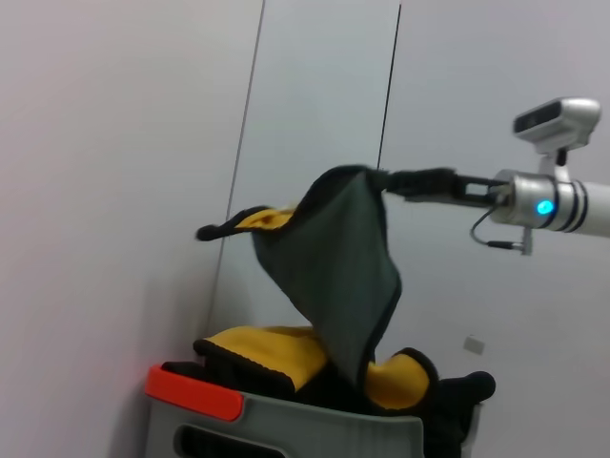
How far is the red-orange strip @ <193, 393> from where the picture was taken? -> It's 0.497 metres away.
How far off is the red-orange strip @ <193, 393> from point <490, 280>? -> 0.570 metres or so.
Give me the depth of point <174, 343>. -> 0.598 metres.
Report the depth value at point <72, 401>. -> Point <72, 401> sits about 0.496 metres away.
